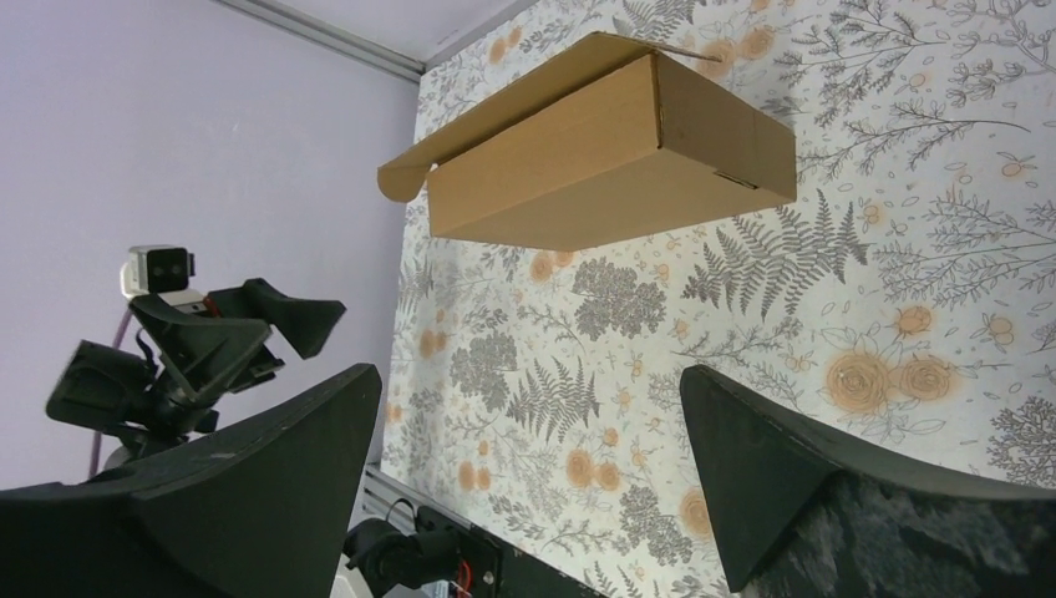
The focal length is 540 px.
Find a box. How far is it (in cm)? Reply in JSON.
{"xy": [610, 152], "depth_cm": 34.0}
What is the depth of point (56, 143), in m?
0.687
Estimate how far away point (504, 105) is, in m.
0.378
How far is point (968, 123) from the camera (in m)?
0.350
